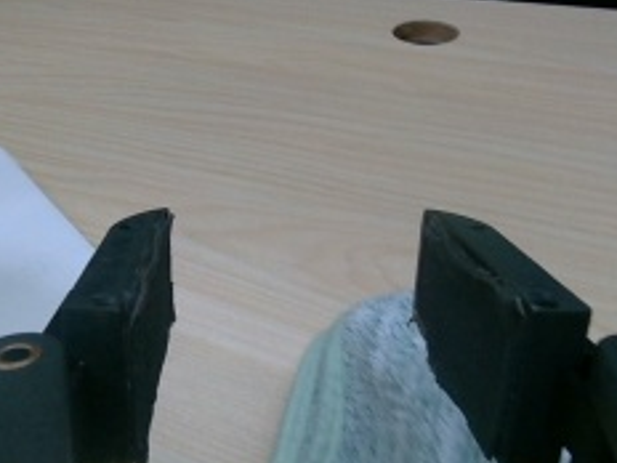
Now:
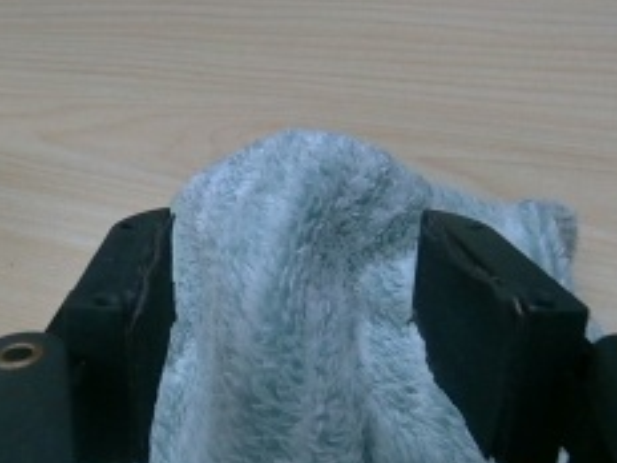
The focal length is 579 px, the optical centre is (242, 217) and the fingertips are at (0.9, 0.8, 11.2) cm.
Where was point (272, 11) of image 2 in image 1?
[395, 132]
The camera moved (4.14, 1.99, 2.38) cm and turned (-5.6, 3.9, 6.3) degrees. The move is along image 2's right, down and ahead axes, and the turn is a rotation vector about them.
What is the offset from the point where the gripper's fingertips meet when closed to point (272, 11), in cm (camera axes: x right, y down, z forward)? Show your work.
Match in image 1: (395, 132)
Lens distortion: small
Without the rotation = (395, 132) rotated by (5.6, -3.9, -6.3) degrees = (343, 61)
Shift in x = 343 − 272 = 71 px
Pixels from centre = 343 − 242 = 101 px
Depth = (focal length × move right − pixels from centre × move ahead) ÷ shift = (579 × 4.14 − 101 × 2.38) ÷ 71 = (2397.06 − 240.38) ÷ 71 = 2156.68 ÷ 71 = 30.4 cm
Right of the camera = (x − centre x) × depth ÷ focal length = (272 − 242) × 30.4 ÷ 579 = 1.6 cm
Down from the camera = (y − centre y) × depth ÷ focal length = (11 − 217) × 30.4 ÷ 579 = -10.8 cm
Offset = (right, down, depth) − fingertips = (1.6, -10.8, 30.4) − (0.9, 0.8, 11.2) = (0.7, -11.6, 19.2) cm
Between the fingers? no
